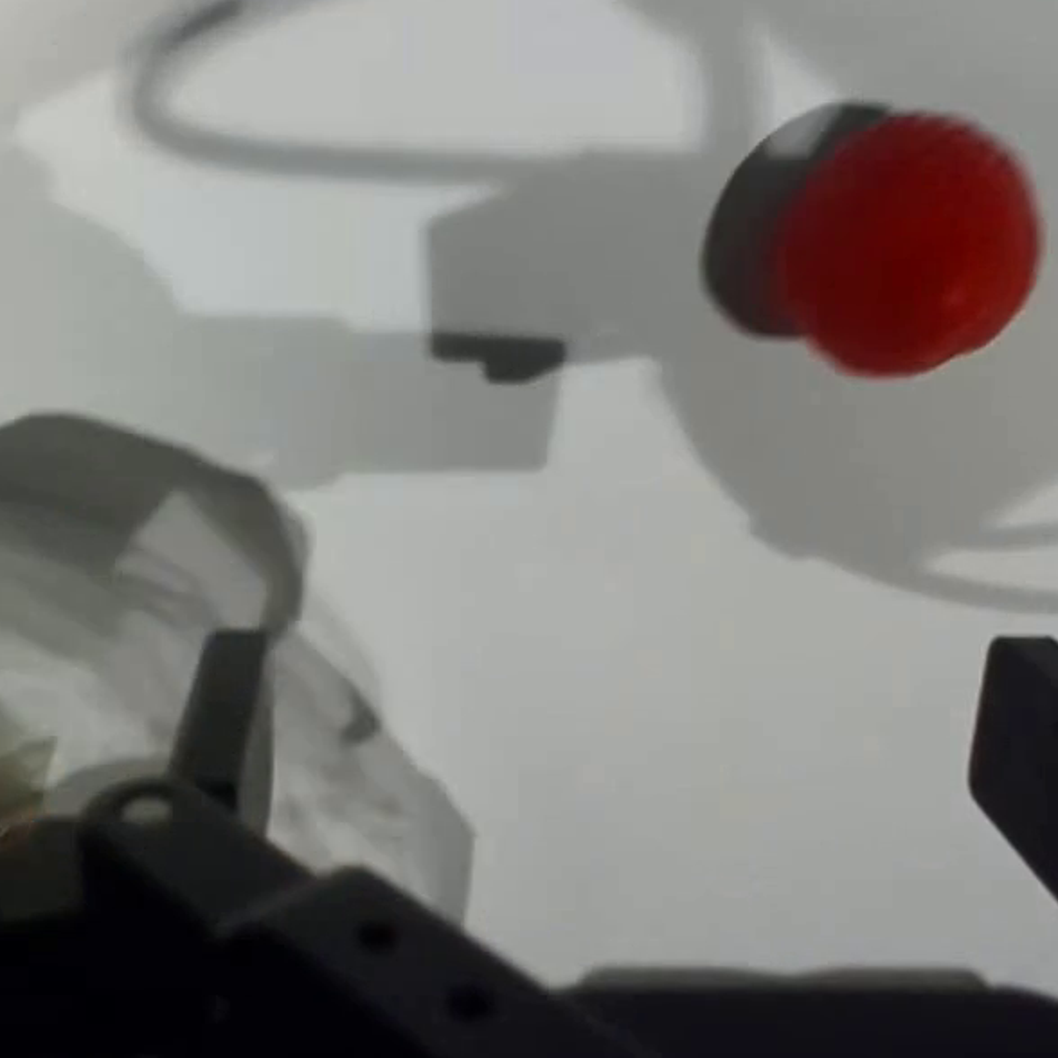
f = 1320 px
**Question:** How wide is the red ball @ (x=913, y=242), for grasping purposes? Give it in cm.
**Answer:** roughly 4.7 centimetres

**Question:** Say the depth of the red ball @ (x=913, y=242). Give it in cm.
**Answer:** roughly 21.9 centimetres

